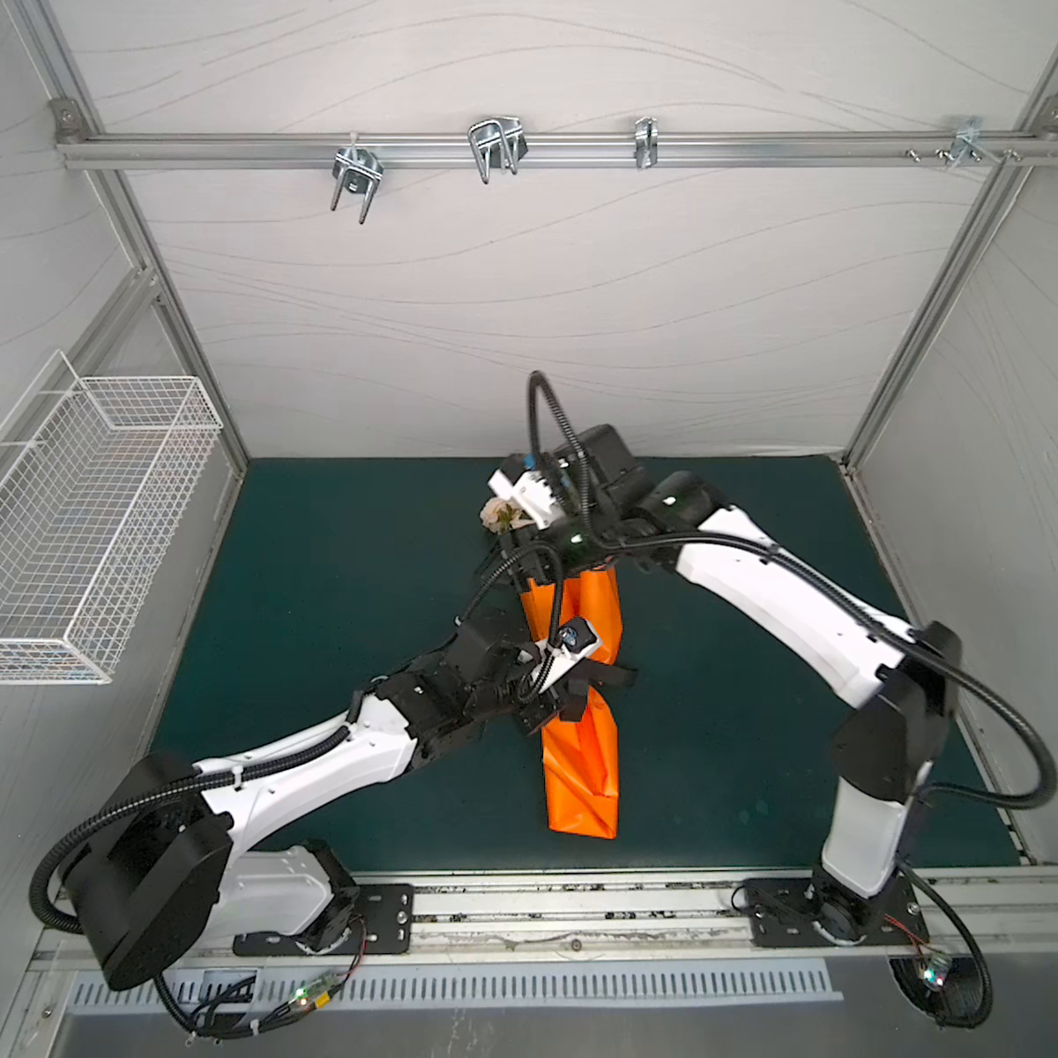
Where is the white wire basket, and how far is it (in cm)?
(42, 562), 69.6 cm
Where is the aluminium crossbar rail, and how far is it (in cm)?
(77, 151), 78.7 cm
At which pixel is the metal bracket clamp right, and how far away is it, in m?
(966, 142), 0.783 m
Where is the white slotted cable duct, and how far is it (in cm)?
(225, 994), 72.7 cm
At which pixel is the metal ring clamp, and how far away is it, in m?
(645, 152), 0.798 m
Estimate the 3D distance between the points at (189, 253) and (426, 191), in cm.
37.2
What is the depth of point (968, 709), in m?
0.978
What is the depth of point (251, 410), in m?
1.177
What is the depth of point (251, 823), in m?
0.445
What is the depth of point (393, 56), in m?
0.758
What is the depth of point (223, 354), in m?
1.077
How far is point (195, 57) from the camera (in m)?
0.770
